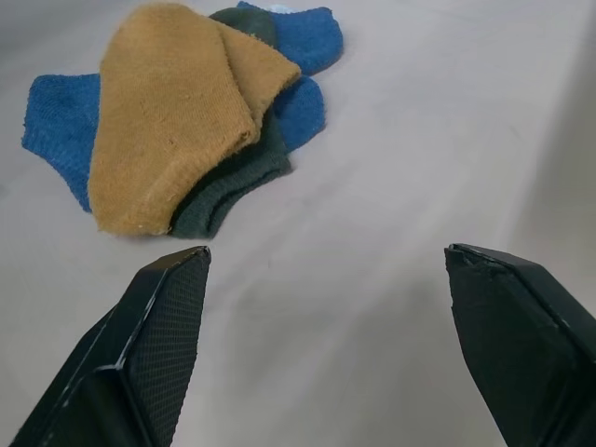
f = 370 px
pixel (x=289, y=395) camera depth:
0.12m
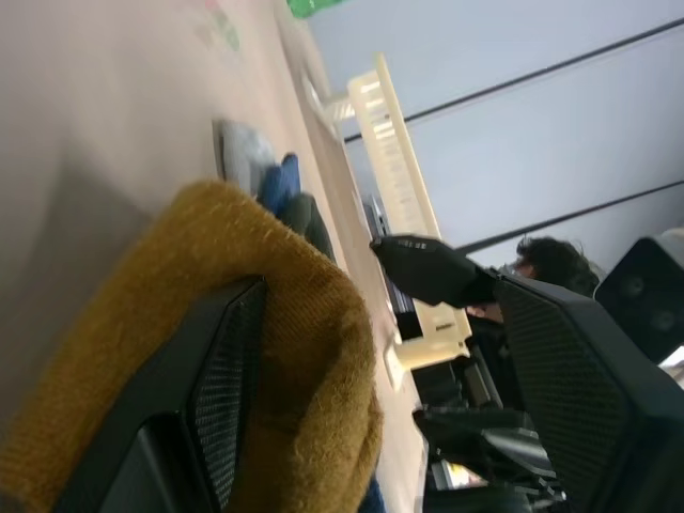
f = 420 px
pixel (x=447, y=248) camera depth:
0.18m
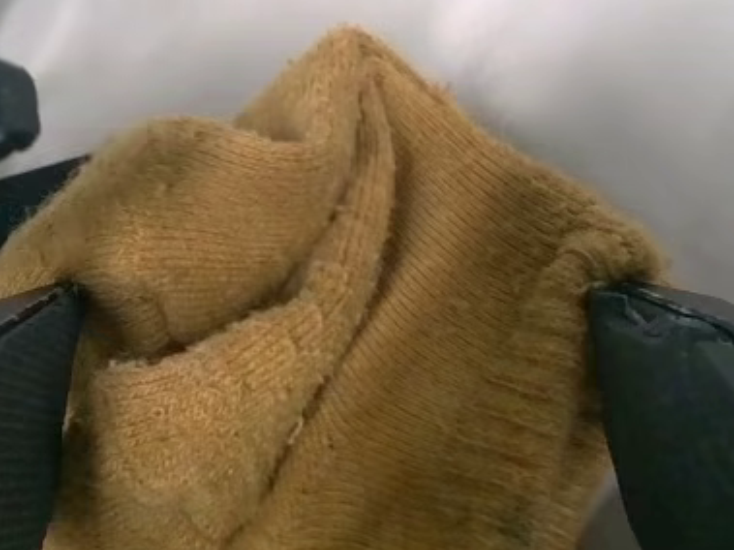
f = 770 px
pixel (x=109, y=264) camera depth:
0.09m
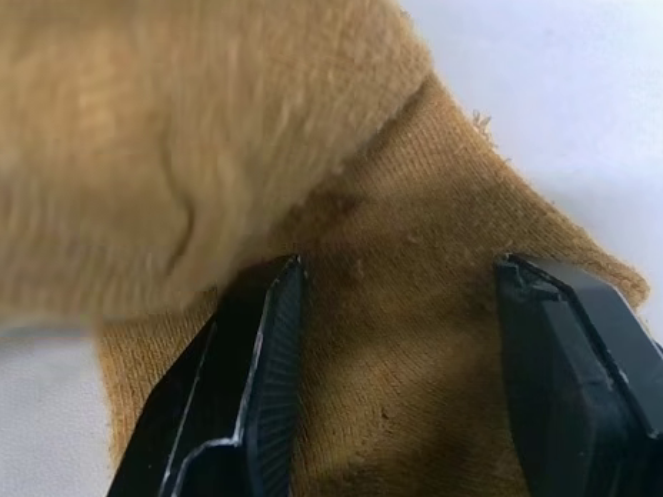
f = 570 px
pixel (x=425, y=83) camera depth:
0.10m
